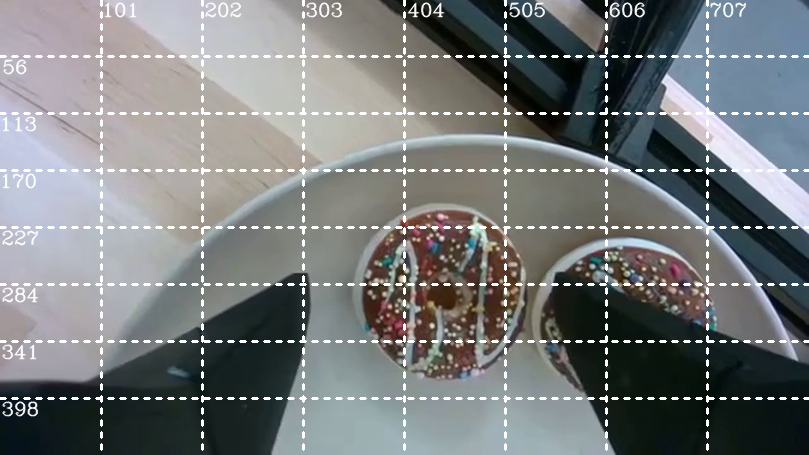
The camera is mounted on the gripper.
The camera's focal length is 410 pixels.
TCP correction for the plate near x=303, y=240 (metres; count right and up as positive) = -0.037, +0.012
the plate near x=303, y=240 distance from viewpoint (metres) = 0.112
